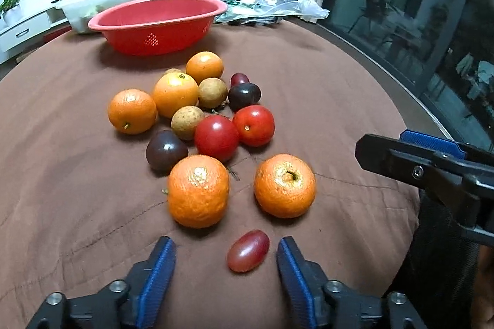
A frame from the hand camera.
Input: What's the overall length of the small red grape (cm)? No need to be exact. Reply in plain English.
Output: The physical length of the small red grape comes to roughly 3 cm.
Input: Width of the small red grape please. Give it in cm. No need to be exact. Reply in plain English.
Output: The small red grape measures 2 cm across.
